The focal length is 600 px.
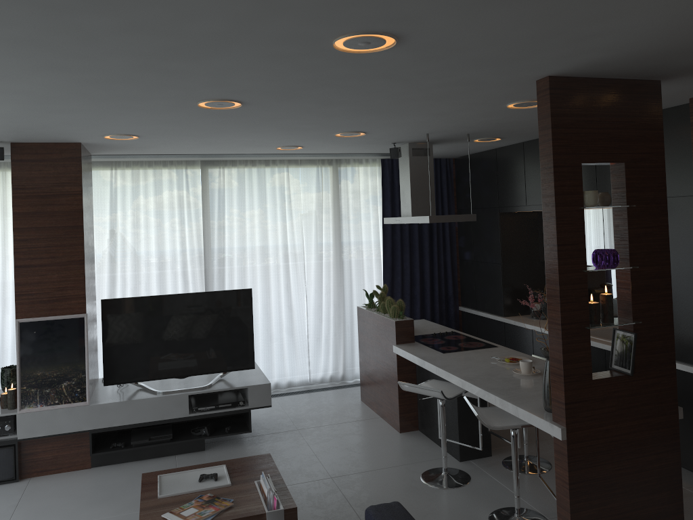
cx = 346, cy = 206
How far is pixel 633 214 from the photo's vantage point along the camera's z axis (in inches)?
126

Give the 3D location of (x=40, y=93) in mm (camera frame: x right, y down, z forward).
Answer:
(-1542, -568, 3011)

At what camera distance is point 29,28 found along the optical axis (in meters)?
2.05

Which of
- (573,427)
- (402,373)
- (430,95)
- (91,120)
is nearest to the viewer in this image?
(573,427)

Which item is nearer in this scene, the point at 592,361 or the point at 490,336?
the point at 592,361

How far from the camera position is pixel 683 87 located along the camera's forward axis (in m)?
3.53

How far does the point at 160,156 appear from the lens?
578cm

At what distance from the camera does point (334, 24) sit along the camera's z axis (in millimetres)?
2128

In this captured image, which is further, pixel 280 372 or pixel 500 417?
pixel 280 372

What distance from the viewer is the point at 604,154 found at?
124 inches

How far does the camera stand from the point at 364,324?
595 centimetres

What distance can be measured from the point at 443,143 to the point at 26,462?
4.40m

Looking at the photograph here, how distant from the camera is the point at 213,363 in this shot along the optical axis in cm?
512

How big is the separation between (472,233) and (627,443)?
12.7 ft

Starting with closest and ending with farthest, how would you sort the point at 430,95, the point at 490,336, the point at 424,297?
1. the point at 430,95
2. the point at 490,336
3. the point at 424,297

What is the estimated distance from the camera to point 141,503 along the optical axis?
3.30m

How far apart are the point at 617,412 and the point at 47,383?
13.1 feet

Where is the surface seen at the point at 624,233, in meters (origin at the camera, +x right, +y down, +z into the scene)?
(1.49, 0.14, 3.21)

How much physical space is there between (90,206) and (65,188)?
0.57 m

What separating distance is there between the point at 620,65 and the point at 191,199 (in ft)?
15.3

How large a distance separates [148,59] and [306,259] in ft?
14.6

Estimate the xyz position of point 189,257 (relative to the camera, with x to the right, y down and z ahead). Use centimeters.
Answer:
(-169, 55, 642)

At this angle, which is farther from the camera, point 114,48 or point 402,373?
point 402,373
